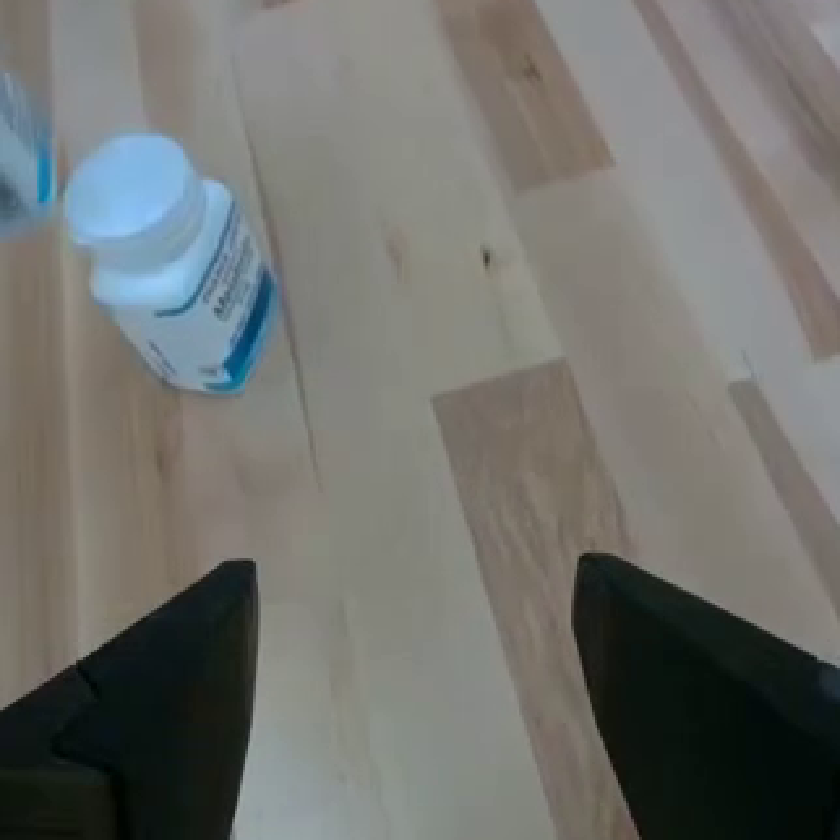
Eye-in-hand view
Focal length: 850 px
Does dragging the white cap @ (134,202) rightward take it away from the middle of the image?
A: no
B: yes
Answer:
A
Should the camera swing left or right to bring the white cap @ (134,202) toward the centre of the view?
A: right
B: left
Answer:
B
